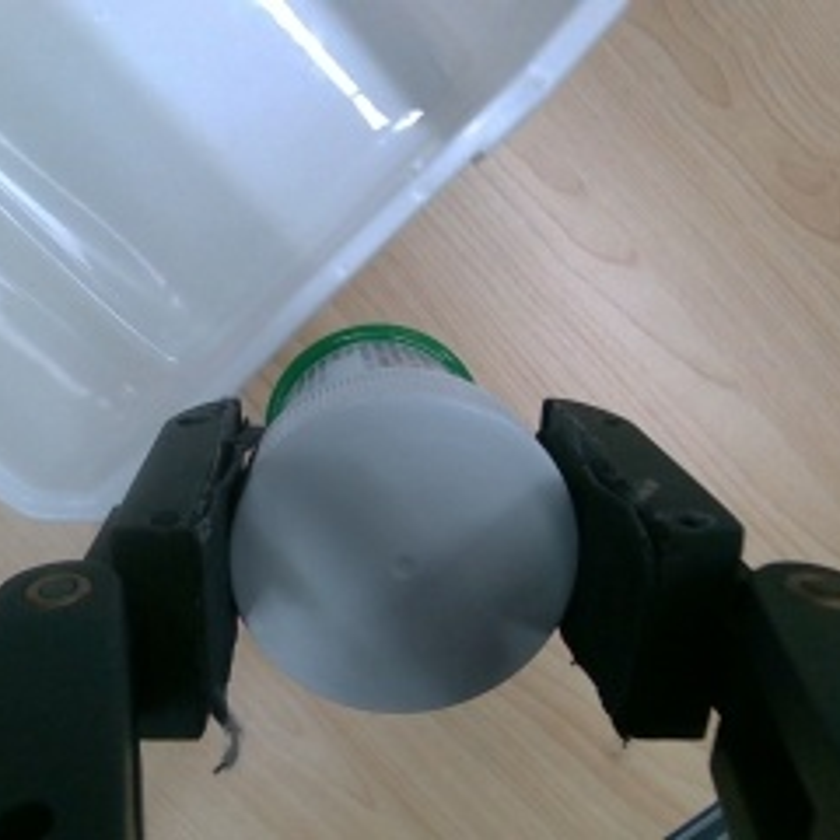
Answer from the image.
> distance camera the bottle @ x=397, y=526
Its depth is about 0.085 meters.
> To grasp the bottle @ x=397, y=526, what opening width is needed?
That'd be about 0.039 meters.
